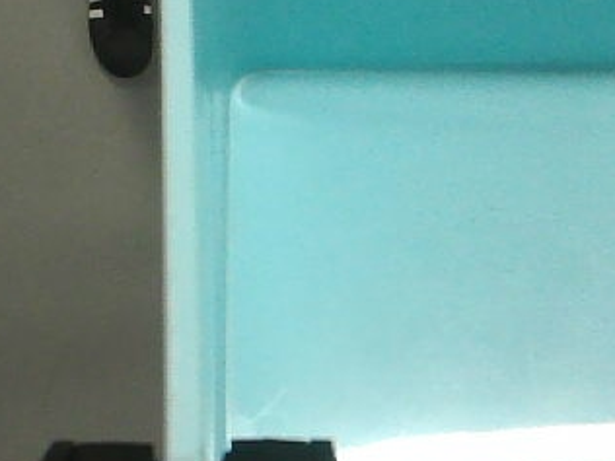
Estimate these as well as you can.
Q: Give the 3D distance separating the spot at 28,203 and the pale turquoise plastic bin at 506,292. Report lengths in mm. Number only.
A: 1156
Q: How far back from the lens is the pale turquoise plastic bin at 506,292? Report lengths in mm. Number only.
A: 221
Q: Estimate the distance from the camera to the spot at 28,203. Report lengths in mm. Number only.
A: 1294
